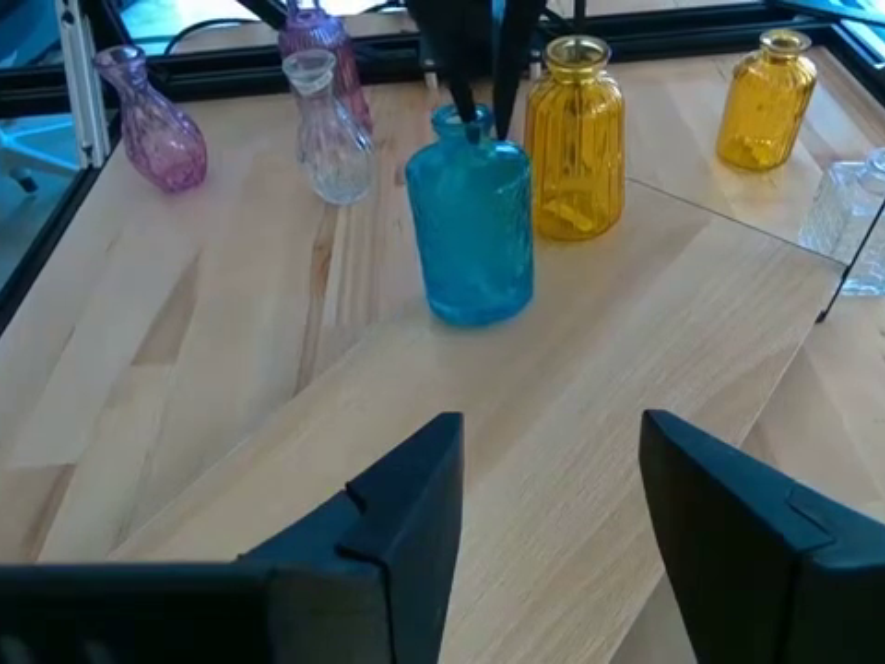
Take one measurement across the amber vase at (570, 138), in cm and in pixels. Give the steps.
True span: about 5.7 cm
Edges: (524, 138), (624, 138)
Apparent span = 624 - 524 = 100 px
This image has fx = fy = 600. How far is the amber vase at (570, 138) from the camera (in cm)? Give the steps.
Distance = focal length * true span / apparent span = 600 * 5.7 / 100 = 34.2 cm
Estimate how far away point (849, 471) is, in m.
0.322
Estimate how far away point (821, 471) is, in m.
0.323
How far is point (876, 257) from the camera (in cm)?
37.6
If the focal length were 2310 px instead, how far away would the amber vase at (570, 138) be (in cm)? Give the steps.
Distance = focal length * true span / apparent span = 2310 * 5.7 / 100 = 131.7 cm
